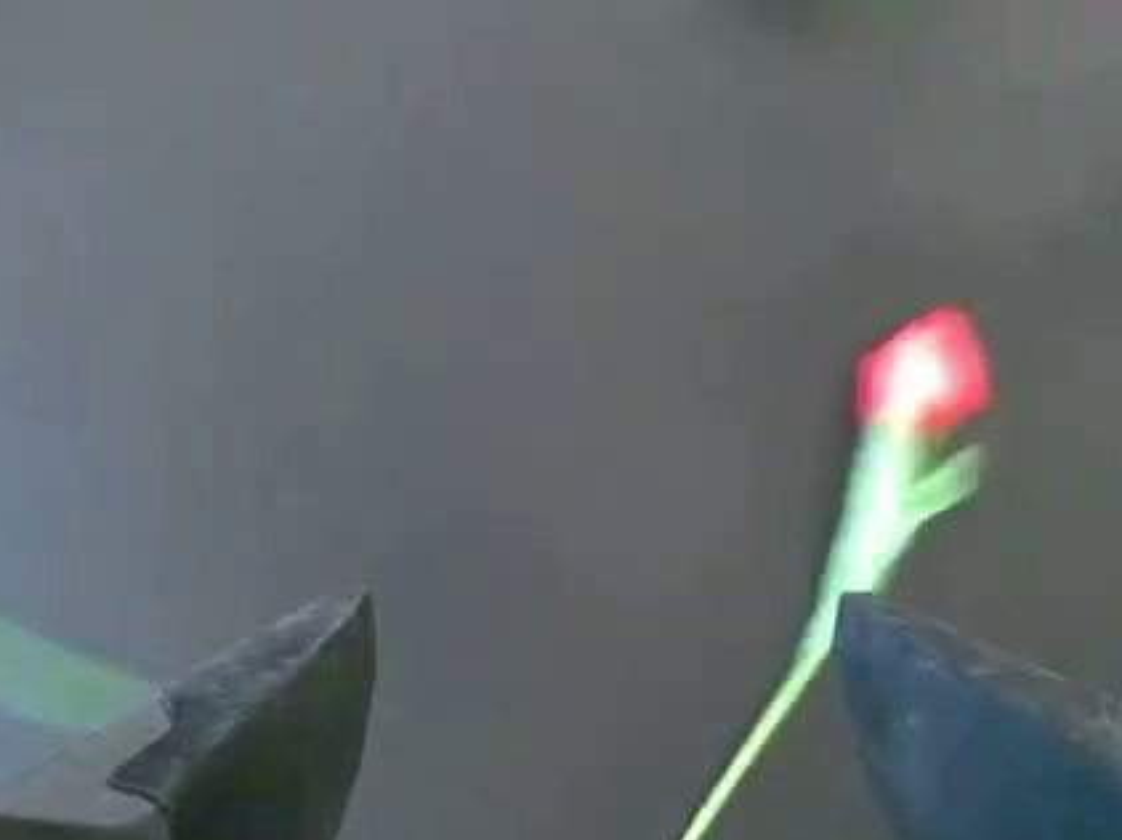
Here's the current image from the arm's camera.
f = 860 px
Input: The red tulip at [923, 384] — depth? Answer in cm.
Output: approximately 33.9 cm
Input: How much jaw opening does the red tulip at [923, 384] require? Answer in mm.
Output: approximately 43 mm
